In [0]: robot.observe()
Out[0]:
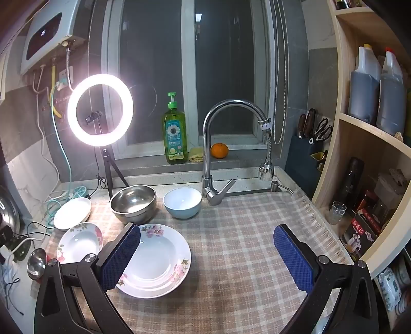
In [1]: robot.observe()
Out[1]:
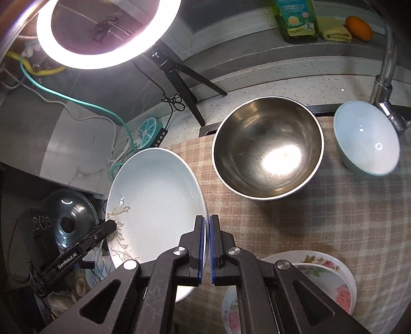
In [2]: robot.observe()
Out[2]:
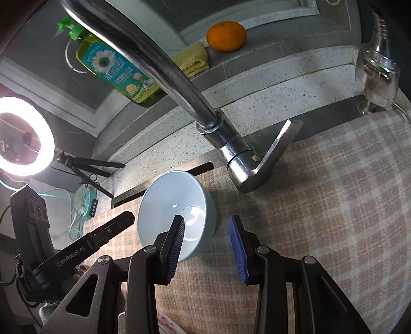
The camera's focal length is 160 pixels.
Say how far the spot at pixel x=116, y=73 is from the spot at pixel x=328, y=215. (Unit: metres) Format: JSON {"result_m": 0.370}
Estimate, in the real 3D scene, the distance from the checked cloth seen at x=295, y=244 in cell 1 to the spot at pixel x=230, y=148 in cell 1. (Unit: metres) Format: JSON {"result_m": 0.166}
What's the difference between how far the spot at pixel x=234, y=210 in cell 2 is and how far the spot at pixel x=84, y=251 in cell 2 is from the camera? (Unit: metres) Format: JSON {"result_m": 0.098}
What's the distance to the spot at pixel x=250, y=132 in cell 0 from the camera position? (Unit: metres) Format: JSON {"result_m": 0.787}
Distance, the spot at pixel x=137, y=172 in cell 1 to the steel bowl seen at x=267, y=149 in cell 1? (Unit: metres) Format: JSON {"result_m": 0.183}
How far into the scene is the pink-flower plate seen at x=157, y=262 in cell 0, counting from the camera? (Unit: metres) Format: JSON {"result_m": 0.316}
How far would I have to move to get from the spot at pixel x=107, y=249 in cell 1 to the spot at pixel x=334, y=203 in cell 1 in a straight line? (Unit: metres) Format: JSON {"result_m": 0.691}
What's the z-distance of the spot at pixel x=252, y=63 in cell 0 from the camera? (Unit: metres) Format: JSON {"result_m": 0.584}
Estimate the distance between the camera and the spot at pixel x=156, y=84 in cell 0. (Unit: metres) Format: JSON {"result_m": 0.582}
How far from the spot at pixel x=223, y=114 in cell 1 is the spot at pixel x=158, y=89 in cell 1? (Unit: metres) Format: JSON {"result_m": 0.205}
